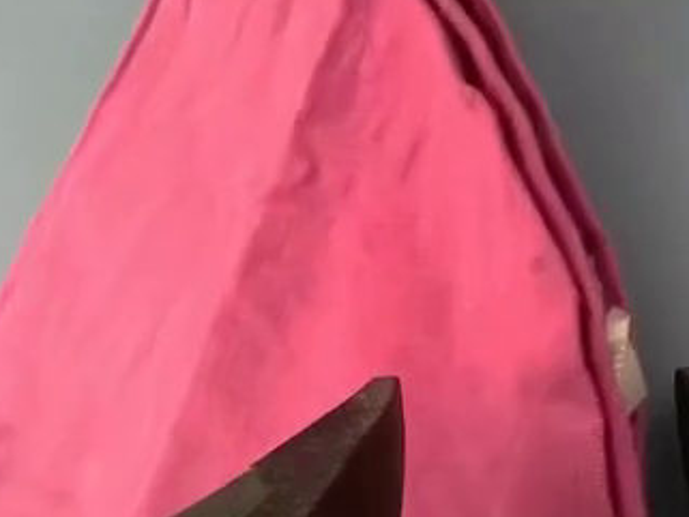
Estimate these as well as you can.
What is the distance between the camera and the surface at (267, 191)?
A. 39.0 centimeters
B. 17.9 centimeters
B. 17.9 centimeters
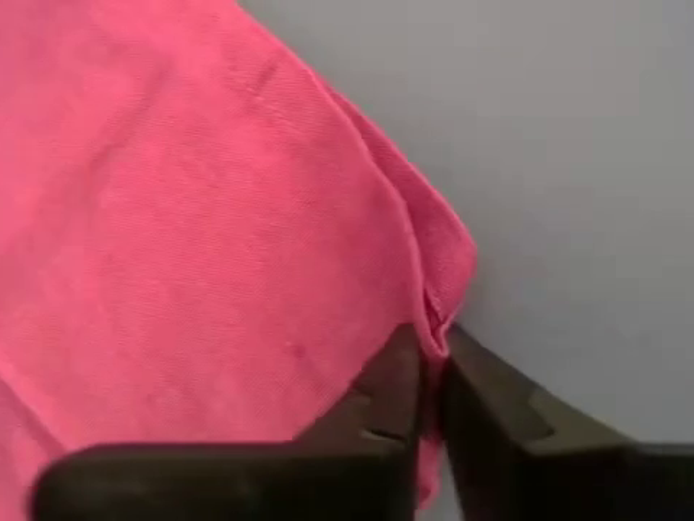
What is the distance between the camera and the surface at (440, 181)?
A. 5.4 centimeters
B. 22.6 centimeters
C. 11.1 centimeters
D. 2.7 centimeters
C. 11.1 centimeters
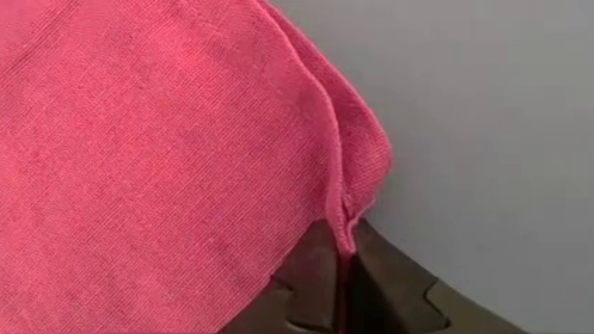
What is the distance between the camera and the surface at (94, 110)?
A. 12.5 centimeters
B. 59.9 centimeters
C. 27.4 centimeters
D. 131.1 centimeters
A. 12.5 centimeters
